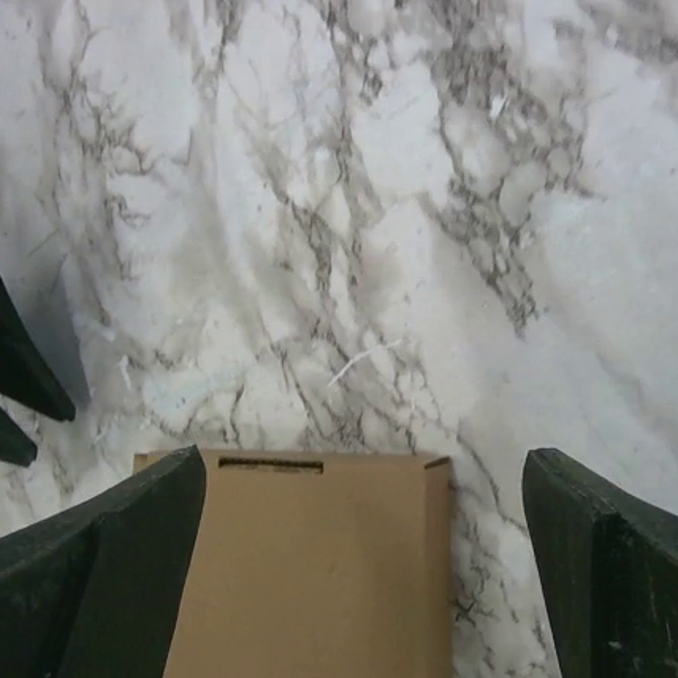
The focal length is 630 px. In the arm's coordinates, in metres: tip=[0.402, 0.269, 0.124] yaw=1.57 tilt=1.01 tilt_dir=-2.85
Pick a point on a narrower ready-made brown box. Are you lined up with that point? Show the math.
Narrower ready-made brown box: at (312, 645)
Where the gripper would land, going straight down: (478, 446)
Offset right in the image ~ -0.057 m
Offset up in the image ~ -0.075 m
Image right, in the arm's axes = (cos(yaw), sin(yaw)) = (cos(1.57), sin(1.57)) = (0.001, 1.000)
Image up, in the arm's axes = (-sin(yaw), cos(yaw)) = (-1.000, 0.001)
Move = offset right * image right + offset up * image up = -0.057 * (0.001, 1.000) + (-0.075) * (-1.000, 0.001) = (0.075, -0.057) m
Target = tip + move = (0.402, 0.269) + (0.075, -0.057) = (0.477, 0.212) m
Length of the move = sqrt(0.075**2 + (-0.057)**2) = 0.094 m
Lined up (within 0.02 m)? 0.094 >= 0.02, so no
